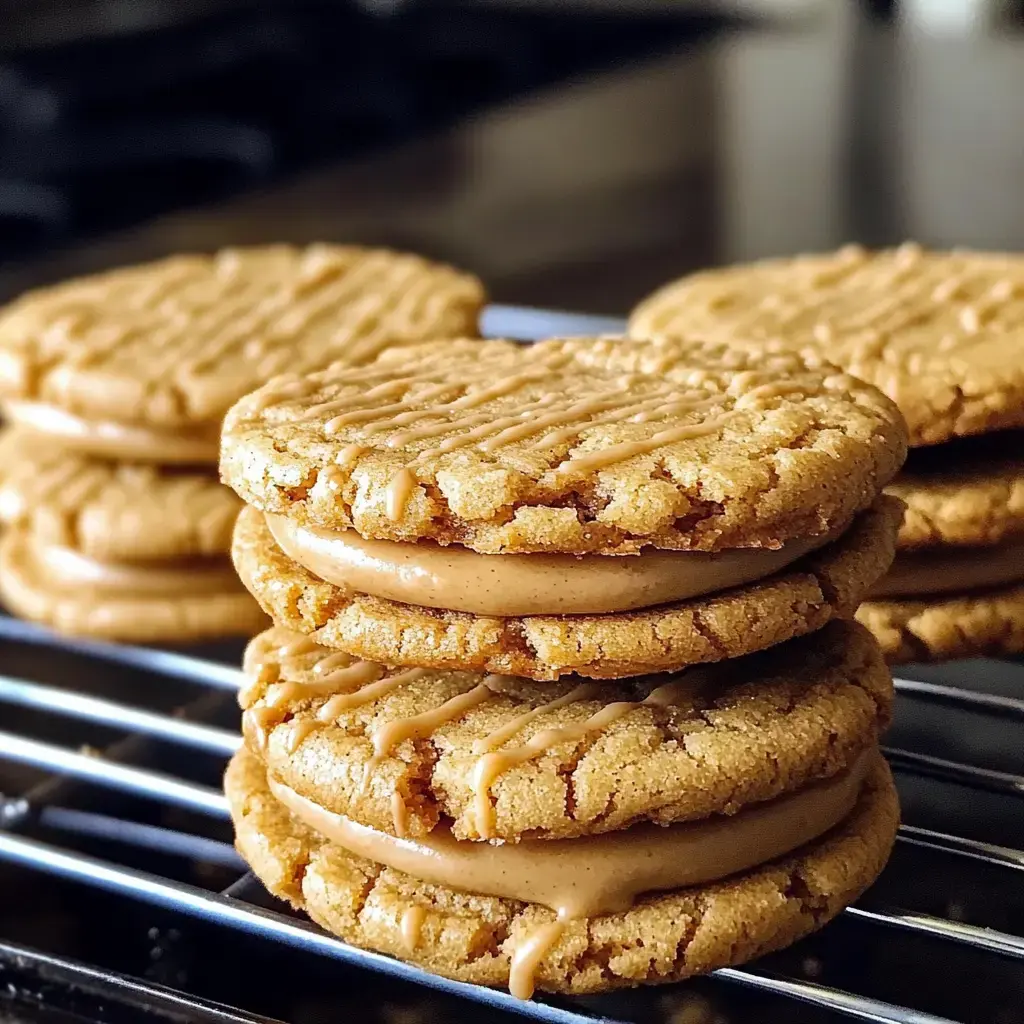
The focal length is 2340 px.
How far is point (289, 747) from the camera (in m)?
0.261
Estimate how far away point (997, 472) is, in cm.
31.5
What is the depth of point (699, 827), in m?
0.257
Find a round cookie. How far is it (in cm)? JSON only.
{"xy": [568, 445], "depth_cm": 26.0}
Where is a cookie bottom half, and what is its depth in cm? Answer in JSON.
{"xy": [584, 940], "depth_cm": 25.3}
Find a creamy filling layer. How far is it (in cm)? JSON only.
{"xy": [604, 854], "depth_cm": 25.4}
